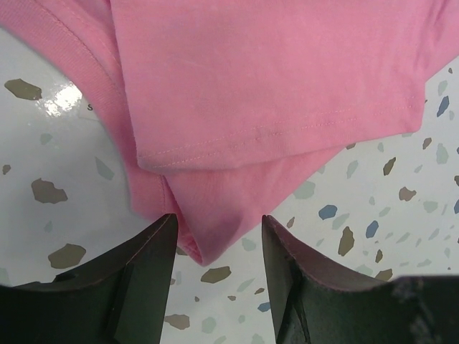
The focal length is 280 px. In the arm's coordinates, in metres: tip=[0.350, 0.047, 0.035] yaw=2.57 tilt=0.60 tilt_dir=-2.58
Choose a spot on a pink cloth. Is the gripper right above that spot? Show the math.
Pink cloth: at (224, 100)
Spot straight below the gripper: (213, 210)
Gap right in the image ~ 0.007 m
Gap up in the image ~ 0.061 m
Image right, in the arm's axes = (cos(yaw), sin(yaw)) = (cos(2.57), sin(2.57)) = (-0.841, 0.541)
Image up, in the arm's axes = (-sin(yaw), cos(yaw)) = (-0.541, -0.841)
Move = gap right * image right + gap up * image up = 0.007 * (-0.841, 0.541) + 0.061 * (-0.541, -0.841) = (-0.039, -0.048) m
Target = tip + move = (0.350, 0.047) + (-0.039, -0.048) = (0.311, -0.001) m
Distance to move = sqrt((-0.039)**2 + (-0.048)**2) = 0.062 m
Lined up (within 0.02 m)? 0.062 >= 0.02, so no
